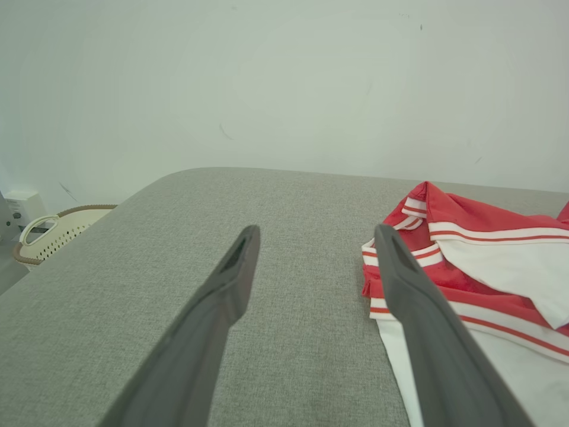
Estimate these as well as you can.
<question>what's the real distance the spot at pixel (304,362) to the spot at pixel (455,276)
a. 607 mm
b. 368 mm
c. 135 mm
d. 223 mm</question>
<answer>c</answer>
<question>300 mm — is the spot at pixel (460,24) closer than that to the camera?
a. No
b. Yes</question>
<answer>a</answer>
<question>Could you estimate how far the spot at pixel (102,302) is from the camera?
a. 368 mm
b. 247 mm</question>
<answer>b</answer>
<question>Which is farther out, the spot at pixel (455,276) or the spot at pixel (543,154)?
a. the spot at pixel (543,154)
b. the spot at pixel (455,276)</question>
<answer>a</answer>
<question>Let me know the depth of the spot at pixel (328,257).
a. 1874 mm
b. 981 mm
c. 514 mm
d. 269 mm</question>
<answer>d</answer>
